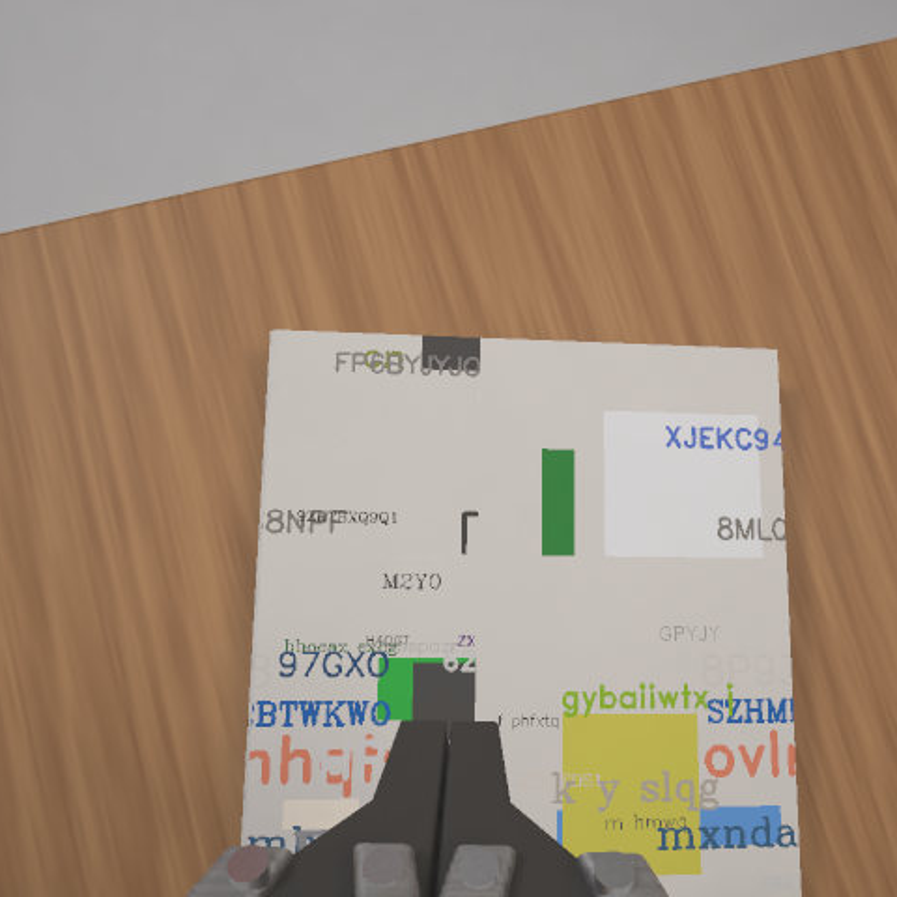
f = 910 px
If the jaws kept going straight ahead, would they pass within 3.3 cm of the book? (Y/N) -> N
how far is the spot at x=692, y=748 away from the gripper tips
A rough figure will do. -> Measured from the fingertips, the spot at x=692, y=748 is 12 cm away.
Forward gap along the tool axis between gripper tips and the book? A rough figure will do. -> In the pointing direction, the distance still to close between the jaws and the book is 9 cm.
